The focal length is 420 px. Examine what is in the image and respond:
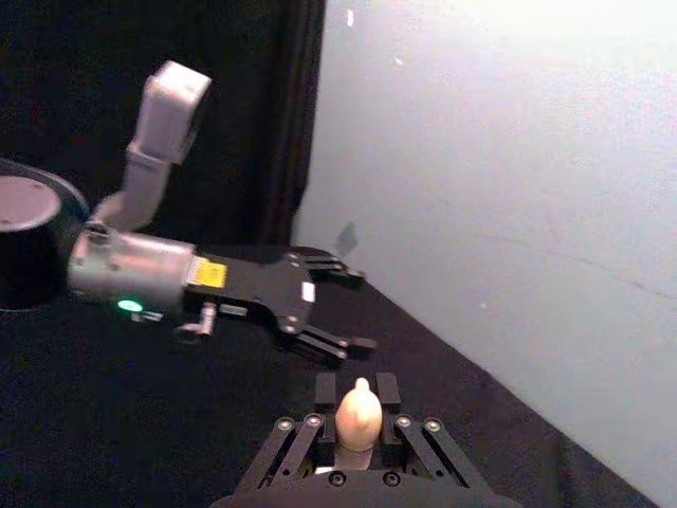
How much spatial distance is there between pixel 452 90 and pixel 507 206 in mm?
192

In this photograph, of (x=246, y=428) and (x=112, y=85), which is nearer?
(x=246, y=428)

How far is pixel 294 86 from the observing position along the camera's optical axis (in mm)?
888

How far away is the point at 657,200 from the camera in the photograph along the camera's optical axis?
372 mm

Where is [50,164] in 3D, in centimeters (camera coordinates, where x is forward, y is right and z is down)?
(78.6, -54.5, -17.1)

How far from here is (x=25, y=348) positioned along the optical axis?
39.6 centimetres

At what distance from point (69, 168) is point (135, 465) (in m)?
0.703

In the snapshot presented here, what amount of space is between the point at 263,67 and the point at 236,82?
70mm

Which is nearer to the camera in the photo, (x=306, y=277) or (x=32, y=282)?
(x=32, y=282)

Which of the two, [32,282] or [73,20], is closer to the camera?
[32,282]

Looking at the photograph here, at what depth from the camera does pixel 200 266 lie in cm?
31.8

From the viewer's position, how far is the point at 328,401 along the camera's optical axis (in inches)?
5.61

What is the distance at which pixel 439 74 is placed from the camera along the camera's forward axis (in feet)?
1.965

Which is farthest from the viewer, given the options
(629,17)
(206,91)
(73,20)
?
(73,20)

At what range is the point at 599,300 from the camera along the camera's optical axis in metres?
0.416

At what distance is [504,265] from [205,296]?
36.6 centimetres

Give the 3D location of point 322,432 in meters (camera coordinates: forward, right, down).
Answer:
(0.131, -0.005, 0.056)

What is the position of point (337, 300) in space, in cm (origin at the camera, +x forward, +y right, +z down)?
(64.9, 0.2, 7.1)

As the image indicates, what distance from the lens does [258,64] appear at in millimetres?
892

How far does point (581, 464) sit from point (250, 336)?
0.367 metres

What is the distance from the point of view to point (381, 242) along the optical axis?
2.361 feet

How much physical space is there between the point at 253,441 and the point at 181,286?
14.6 cm

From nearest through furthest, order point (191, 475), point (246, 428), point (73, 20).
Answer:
point (191, 475)
point (246, 428)
point (73, 20)
